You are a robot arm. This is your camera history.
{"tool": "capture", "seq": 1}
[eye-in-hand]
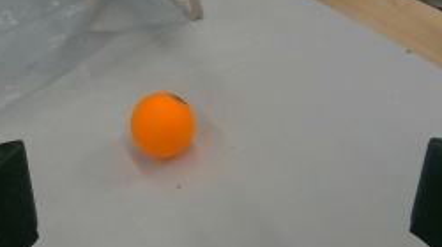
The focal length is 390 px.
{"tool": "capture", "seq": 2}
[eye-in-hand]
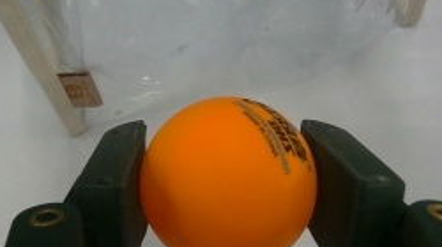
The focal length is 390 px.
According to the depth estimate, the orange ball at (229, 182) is 3.2 in from the camera.
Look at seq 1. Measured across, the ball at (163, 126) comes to 1.6 in.
